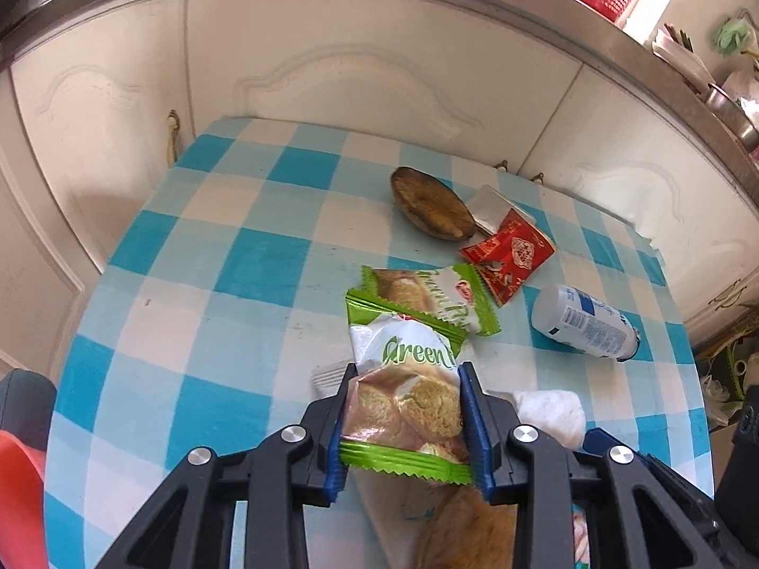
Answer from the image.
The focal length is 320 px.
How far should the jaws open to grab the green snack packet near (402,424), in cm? 3.6 cm.
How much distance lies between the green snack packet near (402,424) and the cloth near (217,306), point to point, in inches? 5.8 in.
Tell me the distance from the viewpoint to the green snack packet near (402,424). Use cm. 8.8 cm.
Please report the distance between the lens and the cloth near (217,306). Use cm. 17.4 cm.
